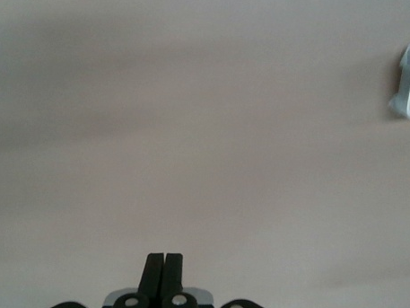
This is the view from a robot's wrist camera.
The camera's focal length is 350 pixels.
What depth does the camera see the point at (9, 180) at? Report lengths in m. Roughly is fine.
0.49 meters

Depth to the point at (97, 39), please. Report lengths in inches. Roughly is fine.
16 inches

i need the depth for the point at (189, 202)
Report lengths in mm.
547 millimeters

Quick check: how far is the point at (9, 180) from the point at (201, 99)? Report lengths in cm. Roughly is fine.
30 centimeters

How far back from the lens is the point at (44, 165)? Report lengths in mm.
484 millimeters

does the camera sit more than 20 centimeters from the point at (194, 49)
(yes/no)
yes

